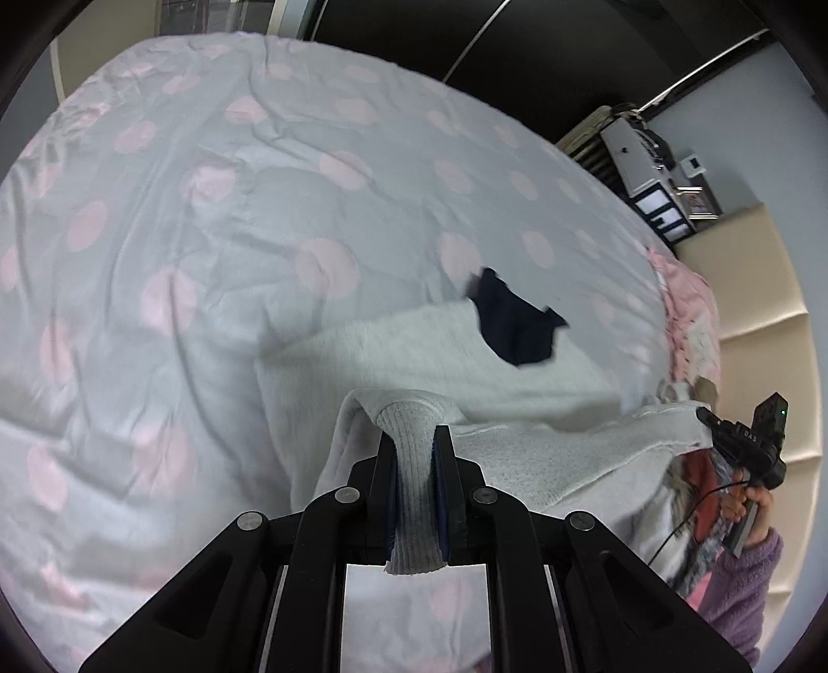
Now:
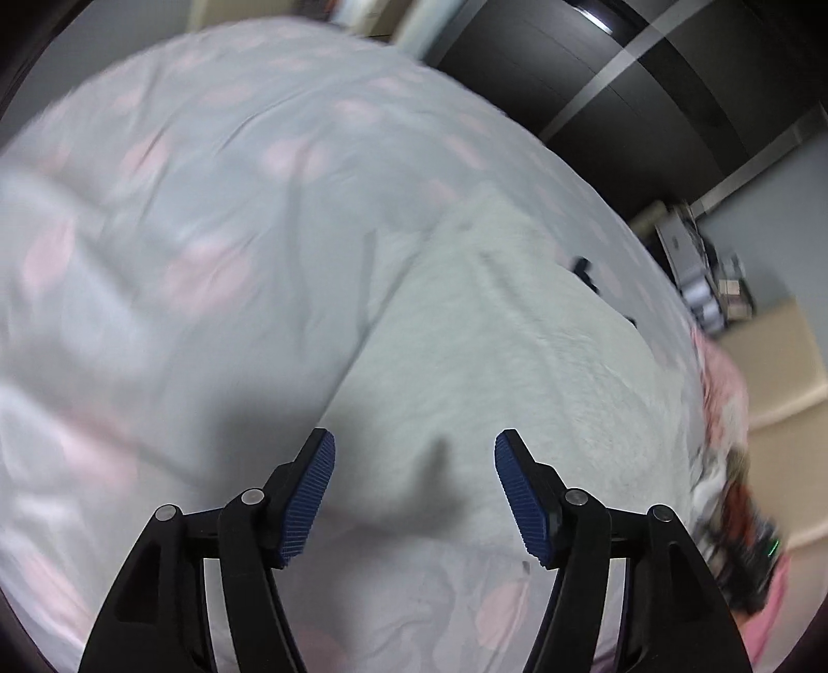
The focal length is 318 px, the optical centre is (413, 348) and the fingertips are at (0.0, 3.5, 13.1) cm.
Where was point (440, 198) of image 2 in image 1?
[317, 268]
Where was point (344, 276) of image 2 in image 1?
[249, 417]
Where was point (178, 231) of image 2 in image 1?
[120, 427]
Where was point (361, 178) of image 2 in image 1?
[233, 290]
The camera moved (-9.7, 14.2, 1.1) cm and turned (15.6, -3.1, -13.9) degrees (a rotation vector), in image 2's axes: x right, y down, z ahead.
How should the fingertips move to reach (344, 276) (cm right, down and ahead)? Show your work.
Same point in image 1: (249, 417)
Lens distortion: significant, but it mostly cancels in the depth
With the camera's turn undone = (249, 417) rotated by (-15.6, 3.1, 13.9) degrees = (235, 467)
Parallax in y = 467 - 276 = 191 px
Pixels from centre = 467 - 348 = 119 px
Depth = (focal length × move down - pixels from centre × move ahead) / parallax = (318 × 14.2 - 119 × 1.1) / 191 = (4515.6 - 130.9) / 191 = 4384.7 / 191 = 23.0 cm
Right of the camera ≈ -5.2 cm
Down from the camera ≈ -5.4 cm
Offset = (right, down, depth) - fingertips = (-5.2, -5.4, 23.0) - (0.0, 3.5, 13.1) = (-5.2, -8.9, 9.9) cm
If I closed now, would that point be between the fingertips? no
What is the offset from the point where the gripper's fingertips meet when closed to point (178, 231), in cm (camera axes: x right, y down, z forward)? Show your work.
Same point in image 1: (120, 427)
Lens distortion: too large to triangulate
Depth by eye ≈ 17.3 cm
Right of the camera ≈ -17.1 cm
Down from the camera ≈ -8.5 cm
Offset = (right, down, depth) - fingertips = (-17.1, -8.5, 17.3) - (0.0, 3.5, 13.1) = (-17.1, -12.0, 4.2) cm
If I closed now, would that point be between the fingertips? no
